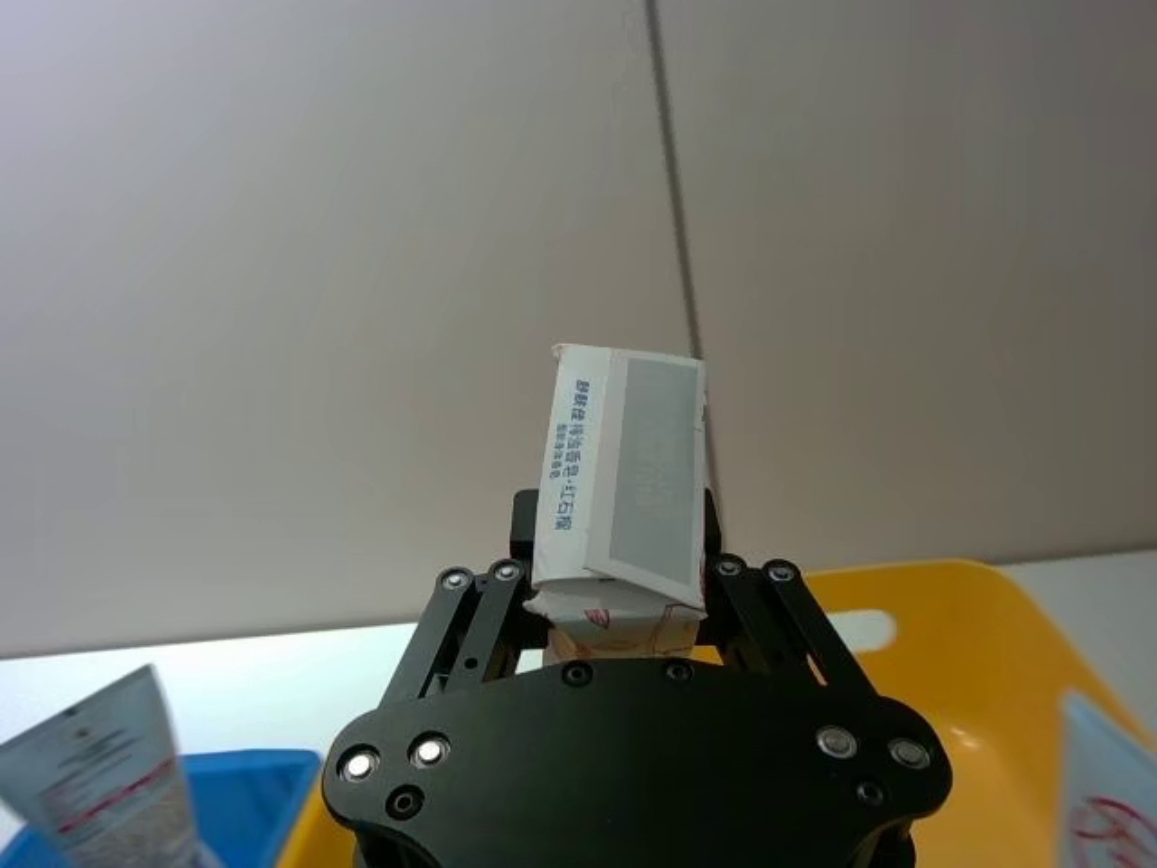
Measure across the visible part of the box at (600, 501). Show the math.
Actual size ≈ 3.4 cm
Edges: (539, 501), (702, 501)
Size in pixels = 702 − 539 = 163 px
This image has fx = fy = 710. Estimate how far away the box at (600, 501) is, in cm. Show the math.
Depth = focal length × actual size / size in pixels = 710 × 3.4 / 163 = 14.8 cm
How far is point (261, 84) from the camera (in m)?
0.443
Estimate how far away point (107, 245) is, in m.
0.493
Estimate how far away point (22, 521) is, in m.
0.595
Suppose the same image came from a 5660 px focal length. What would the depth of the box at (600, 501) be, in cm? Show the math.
Depth = focal length × actual size / size in pixels = 5660 × 3.4 / 163 = 118.1 cm
